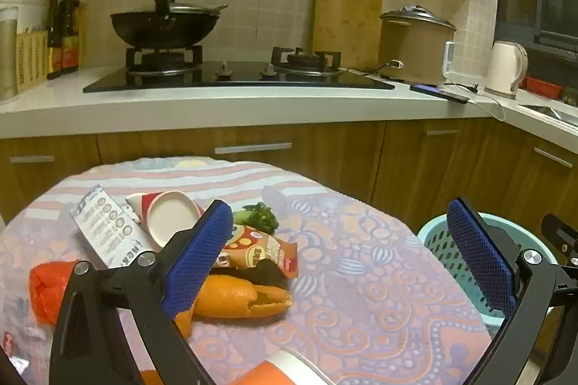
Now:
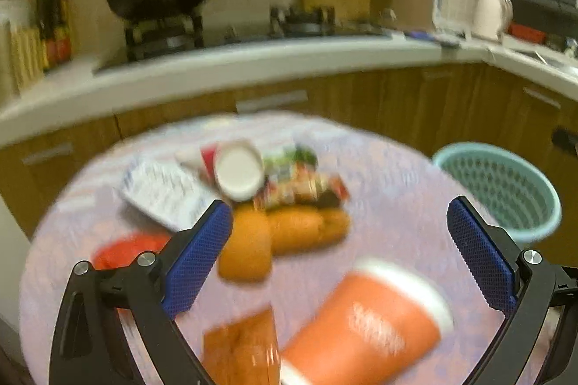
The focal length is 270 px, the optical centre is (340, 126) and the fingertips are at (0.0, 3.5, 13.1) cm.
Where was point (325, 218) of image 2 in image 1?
[258, 292]
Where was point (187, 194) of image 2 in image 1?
[125, 234]
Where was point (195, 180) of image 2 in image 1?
[135, 222]
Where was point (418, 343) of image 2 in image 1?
out of view
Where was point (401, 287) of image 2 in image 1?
out of view
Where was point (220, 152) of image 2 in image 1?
[158, 200]
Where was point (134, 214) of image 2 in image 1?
[83, 239]
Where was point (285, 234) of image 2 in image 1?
[211, 301]
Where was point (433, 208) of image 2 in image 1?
[400, 292]
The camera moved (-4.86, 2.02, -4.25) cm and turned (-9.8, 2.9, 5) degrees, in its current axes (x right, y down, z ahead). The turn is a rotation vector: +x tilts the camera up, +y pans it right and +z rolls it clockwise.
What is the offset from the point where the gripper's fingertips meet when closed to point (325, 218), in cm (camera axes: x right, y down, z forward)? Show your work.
Same point in image 1: (258, 292)
Lens distortion: too large to triangulate
Depth by eye ≈ 23.6 cm
Right of the camera ≈ -1.4 cm
Down from the camera ≈ 8.4 cm
Offset = (right, down, depth) - fingertips = (-1.4, 8.4, 23.6) - (0.0, 3.5, 13.1) = (-1.4, 4.9, 10.5) cm
Would the fingertips close on that exact spot? no
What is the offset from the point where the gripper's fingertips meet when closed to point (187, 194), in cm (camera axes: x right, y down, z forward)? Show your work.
Same point in image 1: (125, 234)
Lens distortion: too large to triangulate
Depth by eye ≈ 21.5 cm
Right of the camera ≈ -14.2 cm
Down from the camera ≈ 6.2 cm
Offset = (right, down, depth) - fingertips = (-14.2, 6.2, 21.5) - (0.0, 3.5, 13.1) = (-14.2, 2.7, 8.4) cm
Would the fingertips close on that exact spot? no
